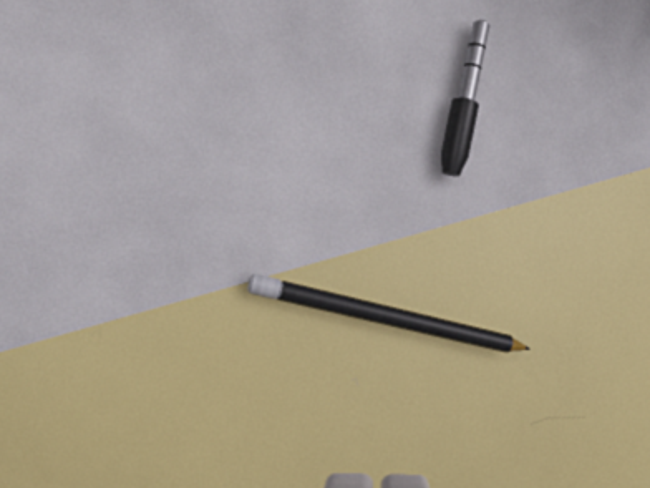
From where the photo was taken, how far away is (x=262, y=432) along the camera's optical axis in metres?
0.224

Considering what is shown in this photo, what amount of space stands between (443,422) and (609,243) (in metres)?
0.098

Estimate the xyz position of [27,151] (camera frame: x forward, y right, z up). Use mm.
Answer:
(214, -92, 28)

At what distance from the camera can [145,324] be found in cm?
21.8

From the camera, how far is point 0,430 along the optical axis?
208 millimetres

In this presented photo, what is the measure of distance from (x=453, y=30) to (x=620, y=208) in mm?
96

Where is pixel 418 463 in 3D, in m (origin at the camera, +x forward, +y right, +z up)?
(0.235, 0.035, -0.082)

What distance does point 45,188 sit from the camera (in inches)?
8.43

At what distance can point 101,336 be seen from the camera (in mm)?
215

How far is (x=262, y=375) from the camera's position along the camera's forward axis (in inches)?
8.84

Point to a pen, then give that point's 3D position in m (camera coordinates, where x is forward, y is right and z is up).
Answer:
[382,314], at (0.227, 0.020, -0.025)

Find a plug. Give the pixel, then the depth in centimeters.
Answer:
(465, 105), 23.3 centimeters

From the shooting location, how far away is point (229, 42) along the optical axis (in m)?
0.227

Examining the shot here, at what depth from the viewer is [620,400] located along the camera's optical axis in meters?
0.253
